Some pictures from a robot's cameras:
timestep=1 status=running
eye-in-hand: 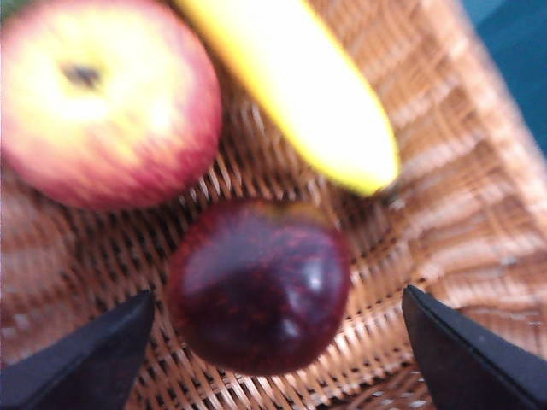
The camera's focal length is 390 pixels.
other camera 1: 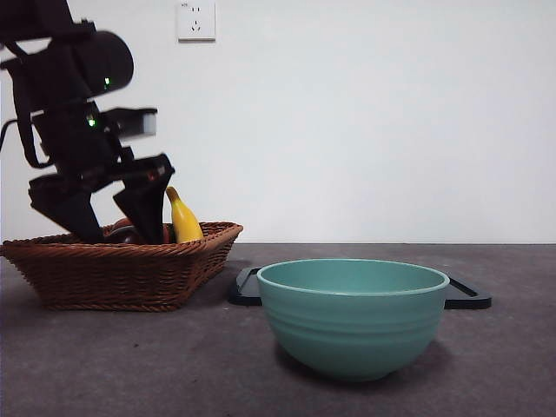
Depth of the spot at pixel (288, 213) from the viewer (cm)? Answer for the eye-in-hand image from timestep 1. Around 11.6 cm
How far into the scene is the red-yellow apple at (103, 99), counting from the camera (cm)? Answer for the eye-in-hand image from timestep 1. Around 10.3 cm
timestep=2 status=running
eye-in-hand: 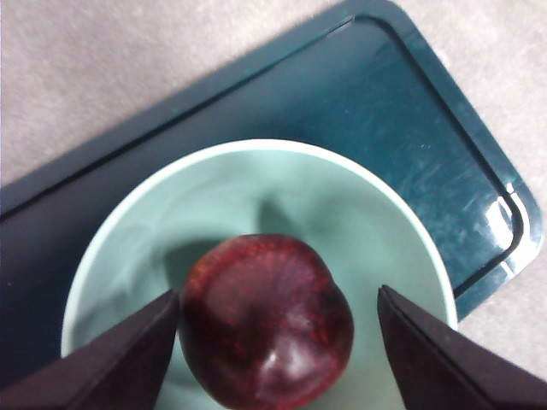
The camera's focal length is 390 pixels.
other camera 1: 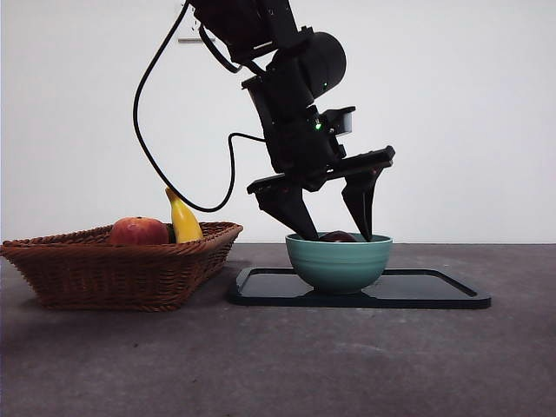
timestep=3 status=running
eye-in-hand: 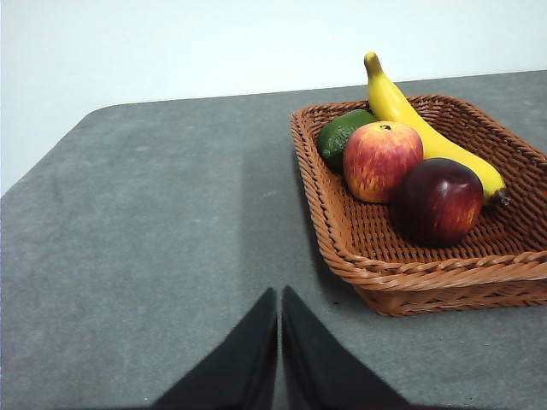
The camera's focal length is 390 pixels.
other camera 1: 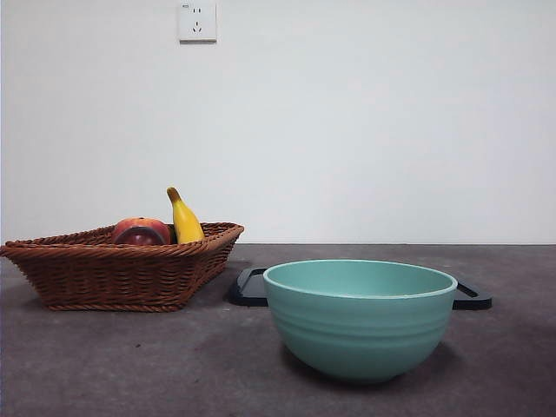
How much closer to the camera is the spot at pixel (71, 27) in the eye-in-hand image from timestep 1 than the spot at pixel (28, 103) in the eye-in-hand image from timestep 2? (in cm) 7.0 cm
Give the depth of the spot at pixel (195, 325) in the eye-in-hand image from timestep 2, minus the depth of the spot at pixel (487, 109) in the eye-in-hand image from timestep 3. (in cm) -45.8 cm
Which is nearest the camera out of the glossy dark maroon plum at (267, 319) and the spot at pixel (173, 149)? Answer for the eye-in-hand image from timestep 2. The glossy dark maroon plum at (267, 319)
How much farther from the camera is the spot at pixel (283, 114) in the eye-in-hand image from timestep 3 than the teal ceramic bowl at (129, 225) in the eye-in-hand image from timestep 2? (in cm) 48.8 cm
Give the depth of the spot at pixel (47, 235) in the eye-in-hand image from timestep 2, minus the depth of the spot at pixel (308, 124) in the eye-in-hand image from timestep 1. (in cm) 3.1 cm
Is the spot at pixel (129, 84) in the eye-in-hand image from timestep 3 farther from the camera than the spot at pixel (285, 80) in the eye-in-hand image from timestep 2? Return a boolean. True
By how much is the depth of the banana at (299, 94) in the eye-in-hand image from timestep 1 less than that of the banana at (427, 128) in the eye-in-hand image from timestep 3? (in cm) 24.6 cm
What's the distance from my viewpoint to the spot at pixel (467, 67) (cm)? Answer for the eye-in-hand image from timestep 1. Around 12.9 cm
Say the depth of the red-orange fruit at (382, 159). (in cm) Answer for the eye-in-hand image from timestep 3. Around 32.1 cm
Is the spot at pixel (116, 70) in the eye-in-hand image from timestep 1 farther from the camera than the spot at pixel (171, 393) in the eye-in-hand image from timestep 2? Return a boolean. False
